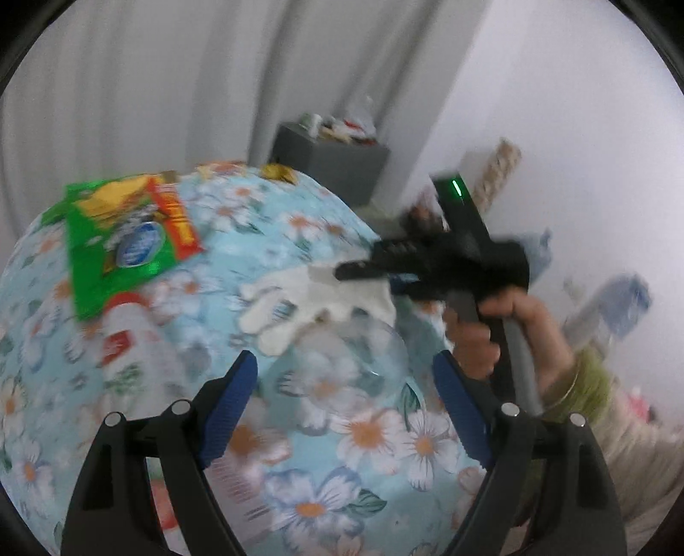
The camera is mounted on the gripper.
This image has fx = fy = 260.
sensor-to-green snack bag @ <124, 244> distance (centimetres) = 20
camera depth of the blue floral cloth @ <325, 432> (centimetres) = 17
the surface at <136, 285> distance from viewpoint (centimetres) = 19
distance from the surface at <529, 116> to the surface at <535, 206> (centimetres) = 60
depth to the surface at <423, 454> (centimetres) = 18
